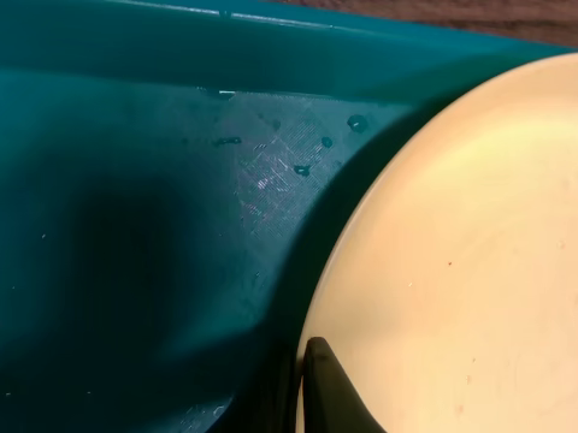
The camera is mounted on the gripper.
To center the plate seen at 513,265 on the gripper's axis, what sideways and vertical motion is required? Use inches. Just the number. Use signs: + is right and down. [2.6, -0.3]
How much farther forward along the tool axis is the plate seen at 513,265 than the fingertips? Use inches. Just the number. 1.2
